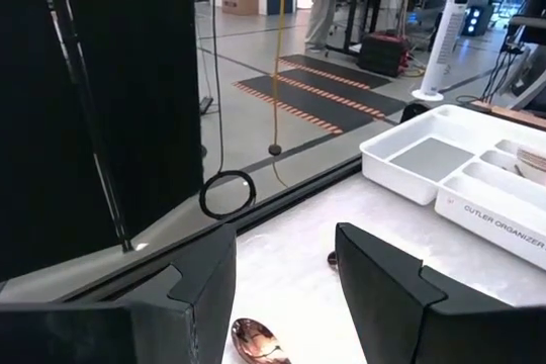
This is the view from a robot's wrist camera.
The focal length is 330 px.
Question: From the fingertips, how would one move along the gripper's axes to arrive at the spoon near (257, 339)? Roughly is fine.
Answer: 1 centimetre to the left; 16 centimetres down; 12 centimetres forward

